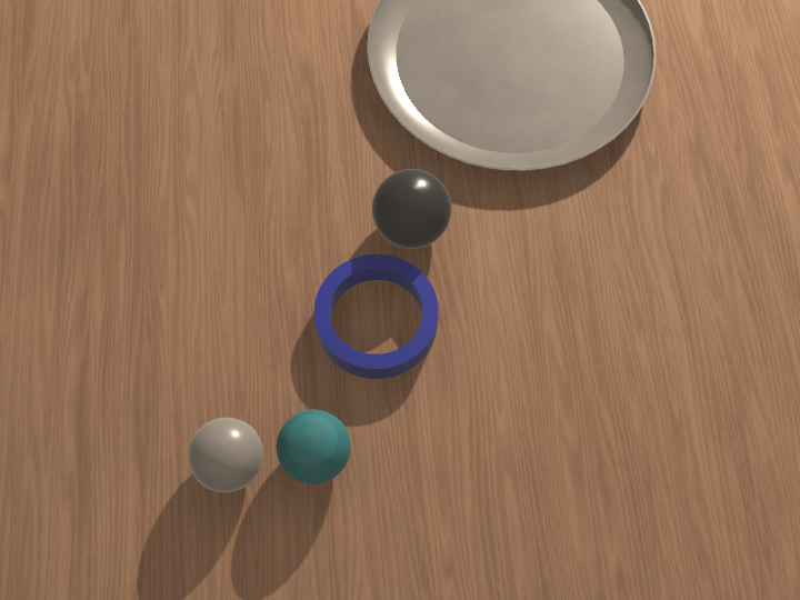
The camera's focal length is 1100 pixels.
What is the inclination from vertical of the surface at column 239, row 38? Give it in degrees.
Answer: 90 deg
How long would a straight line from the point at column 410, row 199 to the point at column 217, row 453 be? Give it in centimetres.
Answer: 25.2 cm
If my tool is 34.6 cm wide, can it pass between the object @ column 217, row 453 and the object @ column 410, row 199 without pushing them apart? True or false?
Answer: false
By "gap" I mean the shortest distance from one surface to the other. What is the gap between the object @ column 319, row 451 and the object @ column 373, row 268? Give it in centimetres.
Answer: 4.6 cm
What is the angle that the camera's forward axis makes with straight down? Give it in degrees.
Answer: 23 deg
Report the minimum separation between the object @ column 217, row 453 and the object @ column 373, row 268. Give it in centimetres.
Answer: 8.8 cm
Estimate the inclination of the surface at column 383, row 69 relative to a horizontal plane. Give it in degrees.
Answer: 26 deg
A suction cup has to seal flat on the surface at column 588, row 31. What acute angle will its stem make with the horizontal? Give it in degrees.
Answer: 90 deg
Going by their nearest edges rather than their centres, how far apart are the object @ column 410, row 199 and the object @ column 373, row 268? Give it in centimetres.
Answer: 1.0 cm
